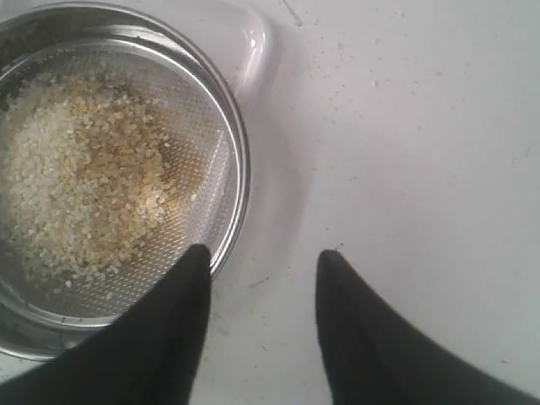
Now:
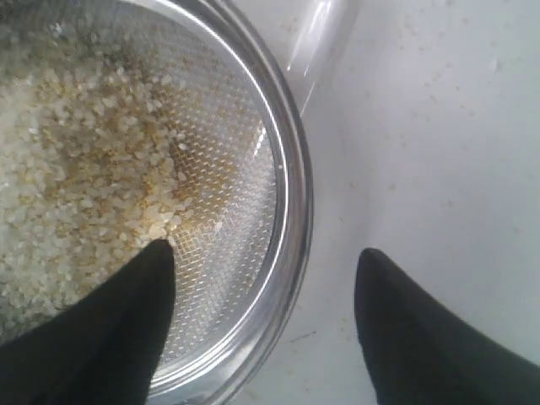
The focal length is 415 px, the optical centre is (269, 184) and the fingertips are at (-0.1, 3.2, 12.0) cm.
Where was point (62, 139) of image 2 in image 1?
[88, 137]
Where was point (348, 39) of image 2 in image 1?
[275, 72]
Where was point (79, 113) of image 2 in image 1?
[99, 122]
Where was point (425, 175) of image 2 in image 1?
[336, 160]
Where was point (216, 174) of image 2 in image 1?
[190, 164]
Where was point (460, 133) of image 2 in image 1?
[355, 130]
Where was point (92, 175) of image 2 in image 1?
[107, 161]
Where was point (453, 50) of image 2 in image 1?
[345, 76]
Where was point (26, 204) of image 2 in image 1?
[63, 181]
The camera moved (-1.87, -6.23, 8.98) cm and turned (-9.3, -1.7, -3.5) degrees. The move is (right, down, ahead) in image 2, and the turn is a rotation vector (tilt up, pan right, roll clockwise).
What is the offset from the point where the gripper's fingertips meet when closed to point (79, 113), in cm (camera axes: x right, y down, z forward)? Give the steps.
In image 1: (99, 122)
Lens distortion: small
With the camera's turn undone = (99, 122) rotated by (9.3, 1.7, 3.5) degrees = (113, 42)
Shift in y = 42 - 113 = -71 px
Pixels from centre = 42 - 184 = -142 px
Depth = (focal length * move down - pixels from centre * move ahead) / shift = (415 * (-6.23) - (-142) * 8.98) / (-71) = (-2585.45 - (-1275.16)) / (-71) = -1310.29 / (-71) = 18.5 cm
Right of the camera = (x - centre x) * depth / focal length = (79 - 269) * 18.5 / 415 = -8.5 cm
Down from the camera = (y - centre y) * depth / focal length = (113 - 184) * 18.5 / 415 = -3.2 cm
Offset = (right, down, depth) - fingertips = (-8.5, -3.2, 18.5) - (-0.1, 3.2, 12.0) = (-8.4, -6.4, 6.5) cm
Would the fingertips close on that exact spot? no
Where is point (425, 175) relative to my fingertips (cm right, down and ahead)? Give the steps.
In image 1: (336, 160)
Lens distortion: small
With the camera's turn undone = (336, 160) rotated by (9.3, 1.7, 3.5) degrees = (354, 96)
Shift in y = 96 - 175 = -79 px
Pixels from centre = 96 - 184 = -88 px
Depth = (focal length * move down - pixels from centre * move ahead) / shift = (415 * (-6.23) - (-88) * 8.98) / (-79) = (-2585.45 - (-790.24)) / (-79) = -1795.21 / (-79) = 22.7 cm
Right of the camera = (x - centre x) * depth / focal length = (425 - 269) * 22.7 / 415 = 8.5 cm
Down from the camera = (y - centre y) * depth / focal length = (175 - 184) * 22.7 / 415 = -0.5 cm
Offset = (right, down, depth) - fingertips = (8.5, -0.5, 22.7) - (-0.1, 3.2, 12.0) = (8.6, -3.7, 10.7) cm
Would the fingertips close on that exact spot? no
